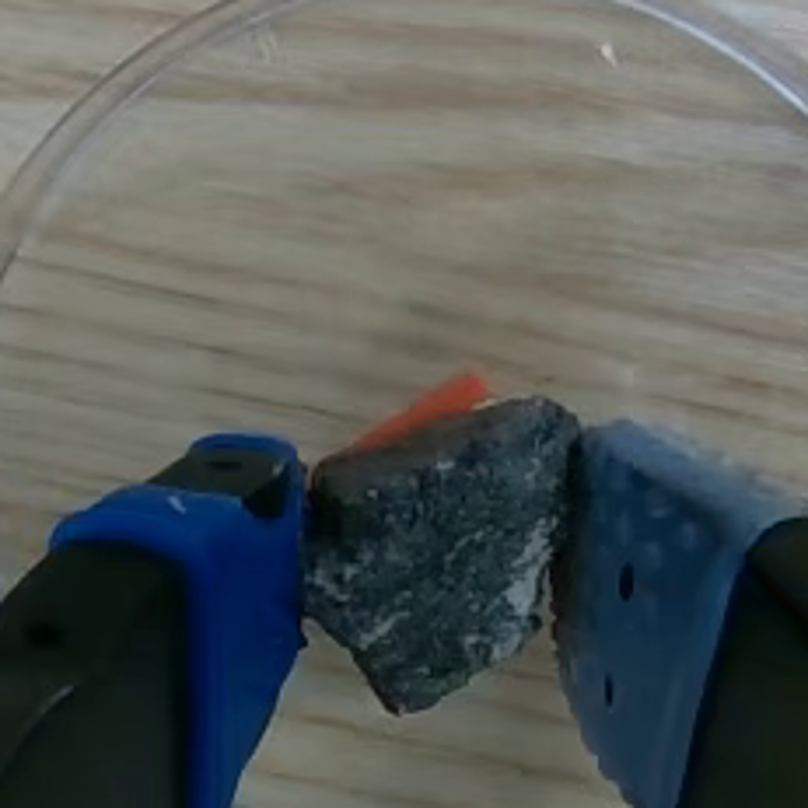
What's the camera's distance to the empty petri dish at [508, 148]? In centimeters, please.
12.0 cm, roughly.
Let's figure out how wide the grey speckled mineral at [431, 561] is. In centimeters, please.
It's about 2.3 cm across.
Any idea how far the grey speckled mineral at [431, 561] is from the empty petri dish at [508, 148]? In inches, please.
The distance is about 1.5 in.
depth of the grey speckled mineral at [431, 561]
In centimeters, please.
Roughly 13.1 cm.
